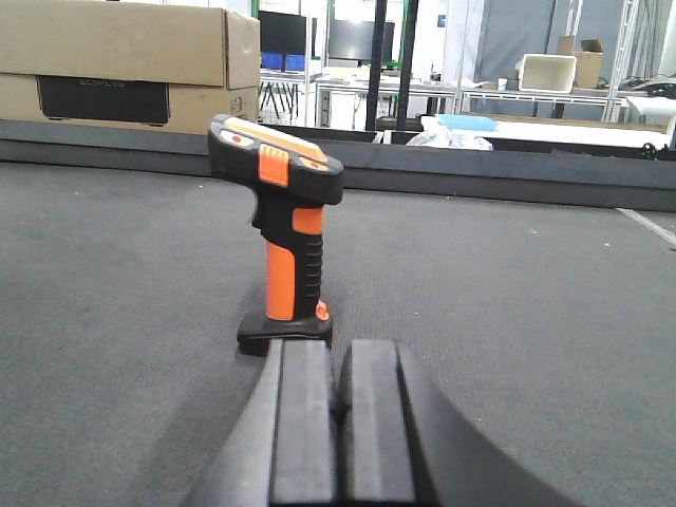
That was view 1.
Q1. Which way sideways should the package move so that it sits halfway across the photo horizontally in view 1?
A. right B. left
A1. A

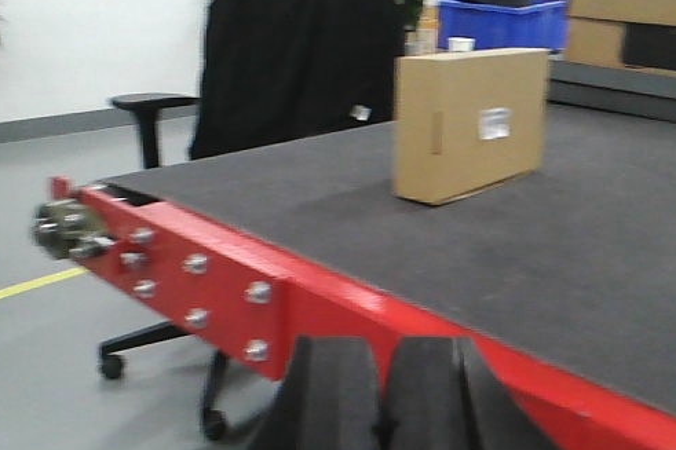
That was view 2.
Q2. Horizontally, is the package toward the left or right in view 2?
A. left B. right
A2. B

